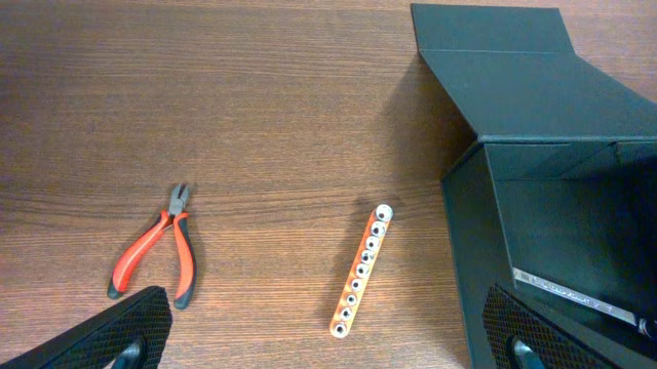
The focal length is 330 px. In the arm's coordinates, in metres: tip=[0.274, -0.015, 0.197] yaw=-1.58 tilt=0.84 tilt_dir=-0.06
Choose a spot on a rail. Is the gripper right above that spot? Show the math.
Rail: at (361, 269)
Going straight down, the gripper lands at: (314, 313)
Gap right in the picture ≈ 0.041 m
Gap up in the picture ≈ 0.036 m
Picture right, in the arm's axes = (cos(yaw), sin(yaw)) = (cos(-1.58), sin(-1.58)) = (-0.009, -1.000)
Picture up, in the arm's axes = (-sin(yaw), cos(yaw)) = (1.000, -0.009)
Move = gap right × picture right + gap up × picture up = 0.041 × (-0.009, -1.000) + 0.036 × (1.000, -0.009) = (0.036, -0.041) m
Target = tip + move = (0.274, -0.015) + (0.036, -0.041) = (0.310, -0.056) m
Length of the move = √(0.036² + (-0.041)²) = 0.055 m
Lined up (within 0.02 m)? 0.055 ≥ 0.02, so no
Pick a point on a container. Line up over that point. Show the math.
Container: at (534, 92)
Going straight down, the gripper lands at: (314, 313)
Gap right in the picture ≈ 0.214 m
Gap up in the picture ≈ 0.208 m
Picture right, in the arm's axes = (cos(yaw), sin(yaw)) = (cos(-1.58), sin(-1.58)) = (-0.009, -1.000)
Picture up, in the arm's axes = (-sin(yaw), cos(yaw)) = (1.000, -0.009)
Move = gap right × picture right + gap up × picture up = 0.214 × (-0.009, -1.000) + 0.208 × (1.000, -0.009) = (0.206, -0.216) m
Target = tip + move = (0.274, -0.015) + (0.206, -0.216) = (0.480, -0.231) m
Length of the move = √(0.206² + (-0.216)²) = 0.298 m
Lined up before moving (within 0.02 m)? 0.298 ≥ 0.02, so no
